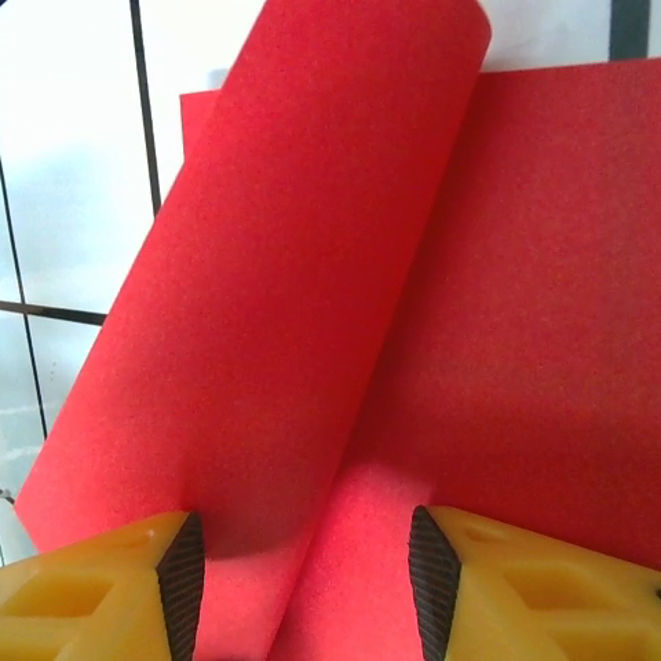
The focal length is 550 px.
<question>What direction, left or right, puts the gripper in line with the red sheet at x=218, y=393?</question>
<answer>left</answer>
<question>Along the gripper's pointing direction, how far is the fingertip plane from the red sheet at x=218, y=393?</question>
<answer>0.005 meters</answer>
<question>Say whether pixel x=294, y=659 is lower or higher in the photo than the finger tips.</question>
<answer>lower</answer>
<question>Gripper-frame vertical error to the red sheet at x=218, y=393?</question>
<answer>0.026 meters up</answer>
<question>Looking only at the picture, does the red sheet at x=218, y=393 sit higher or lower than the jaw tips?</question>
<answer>higher</answer>
